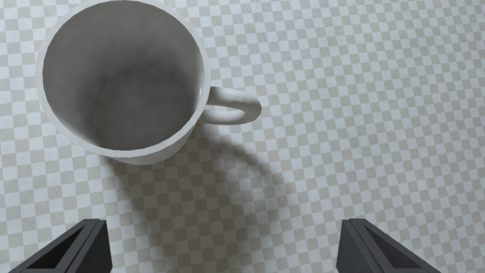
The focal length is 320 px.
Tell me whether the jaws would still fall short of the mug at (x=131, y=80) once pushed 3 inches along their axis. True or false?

True.

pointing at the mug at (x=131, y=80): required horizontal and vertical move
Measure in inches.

Left 2.7 inches / up 0.6 inches.

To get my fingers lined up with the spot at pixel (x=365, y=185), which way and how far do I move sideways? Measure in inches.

Right 4.6 inches.

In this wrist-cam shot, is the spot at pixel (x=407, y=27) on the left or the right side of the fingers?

Right.

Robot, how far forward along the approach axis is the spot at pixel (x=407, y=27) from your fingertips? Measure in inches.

About 9.3 inches.

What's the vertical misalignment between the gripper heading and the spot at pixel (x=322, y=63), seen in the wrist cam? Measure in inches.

Up 0.8 inches.

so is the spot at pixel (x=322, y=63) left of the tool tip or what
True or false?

False.

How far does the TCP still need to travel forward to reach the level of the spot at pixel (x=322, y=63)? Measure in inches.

About 8.0 inches.

